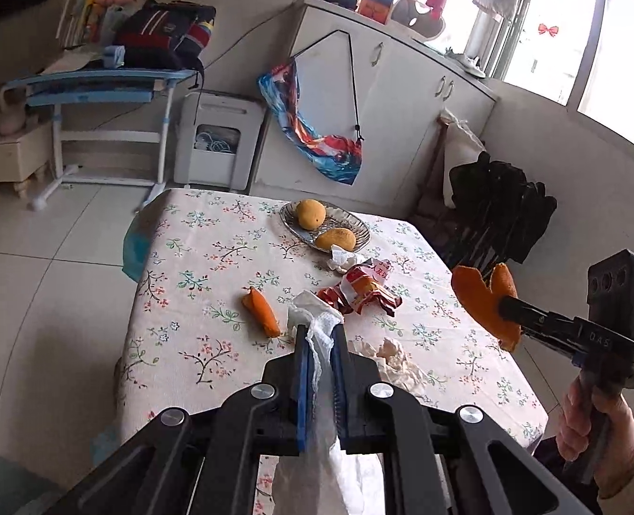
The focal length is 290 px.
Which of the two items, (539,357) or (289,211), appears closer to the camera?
(289,211)

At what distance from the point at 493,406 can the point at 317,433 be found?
31.7cm

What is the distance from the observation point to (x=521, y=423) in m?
0.257

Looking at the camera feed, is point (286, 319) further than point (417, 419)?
Yes

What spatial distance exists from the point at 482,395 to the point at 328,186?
127.5cm

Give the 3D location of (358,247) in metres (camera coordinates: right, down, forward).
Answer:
(0.067, -0.016, 0.463)

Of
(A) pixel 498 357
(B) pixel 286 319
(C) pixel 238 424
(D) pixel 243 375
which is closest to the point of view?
(C) pixel 238 424

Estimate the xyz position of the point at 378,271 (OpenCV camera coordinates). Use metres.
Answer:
(0.083, 0.019, 0.385)

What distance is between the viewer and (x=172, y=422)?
0.061 meters

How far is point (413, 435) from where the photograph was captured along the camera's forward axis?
0.058 m

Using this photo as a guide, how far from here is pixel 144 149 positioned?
3.968ft

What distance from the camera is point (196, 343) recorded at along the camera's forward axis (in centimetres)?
24.8

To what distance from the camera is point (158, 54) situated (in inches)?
26.57

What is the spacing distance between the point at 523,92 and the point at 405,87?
2.430 feet

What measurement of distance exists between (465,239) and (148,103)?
1.673m

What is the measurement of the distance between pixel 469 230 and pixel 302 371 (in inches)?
58.24

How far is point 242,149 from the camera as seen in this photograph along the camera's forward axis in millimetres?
1204

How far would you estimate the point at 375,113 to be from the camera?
1.239 metres

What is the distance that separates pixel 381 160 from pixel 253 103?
69.8 centimetres

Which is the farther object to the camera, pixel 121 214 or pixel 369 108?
pixel 369 108

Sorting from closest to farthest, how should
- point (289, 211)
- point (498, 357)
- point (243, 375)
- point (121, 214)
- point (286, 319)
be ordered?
point (243, 375), point (286, 319), point (498, 357), point (289, 211), point (121, 214)

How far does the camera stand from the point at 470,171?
1.135 metres

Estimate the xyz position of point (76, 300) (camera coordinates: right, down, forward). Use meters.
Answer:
(-0.703, 0.125, 0.634)
